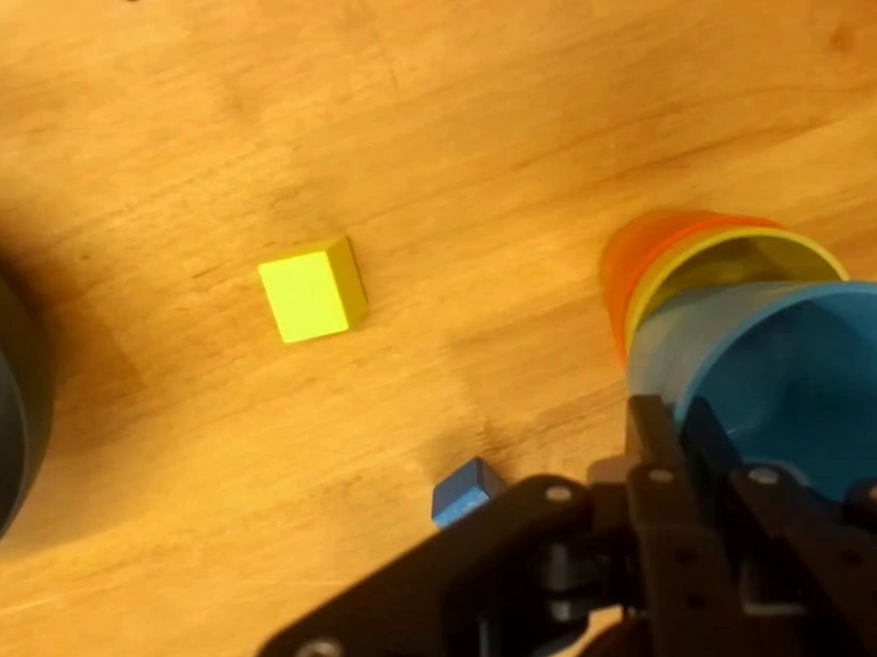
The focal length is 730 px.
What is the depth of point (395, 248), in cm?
32.2
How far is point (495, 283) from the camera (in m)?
0.333
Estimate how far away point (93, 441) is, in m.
0.340
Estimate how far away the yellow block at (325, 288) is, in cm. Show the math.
Actual size ≈ 3.9 cm
Edges: (271, 307), (359, 278)
Size in pixels = √((359 − 271)² + (307 − 278)²) = 93 px
Distance from the camera = focal length × actual size ÷ size in pixels = 730 × 3.9 ÷ 93 = 30.6 cm
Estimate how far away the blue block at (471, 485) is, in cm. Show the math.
Actual size ≈ 3.6 cm
Edges: (432, 512), (494, 470)
Size in pixels = √((494 − 432)² + (512 − 470)²) = 75 px
Distance from the camera = focal length × actual size ÷ size in pixels = 730 × 3.6 ÷ 75 = 35.0 cm
